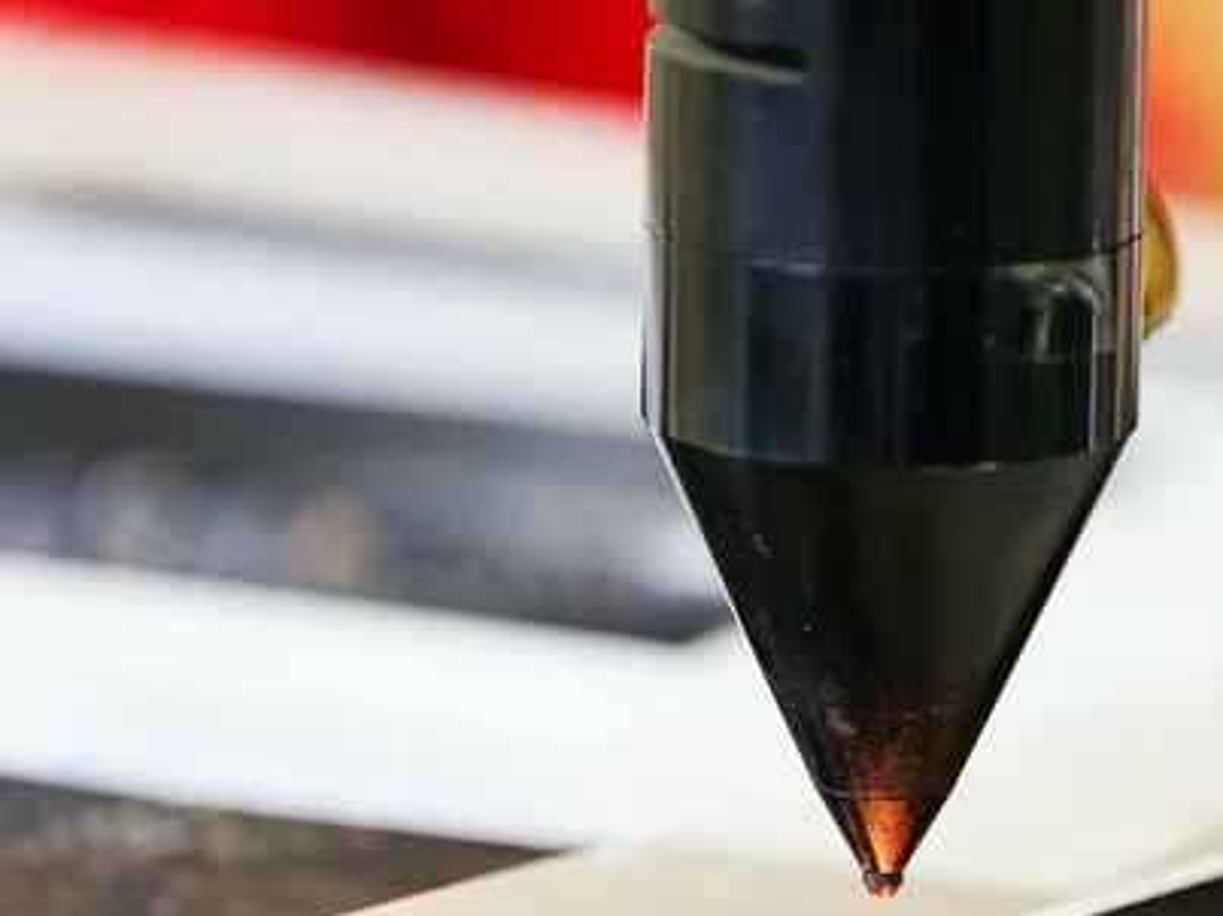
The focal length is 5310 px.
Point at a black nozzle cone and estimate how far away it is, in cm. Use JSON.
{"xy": [890, 608], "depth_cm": 31.6}
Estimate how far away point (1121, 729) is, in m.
0.422
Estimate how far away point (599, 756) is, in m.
0.417
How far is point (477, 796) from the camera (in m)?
0.405
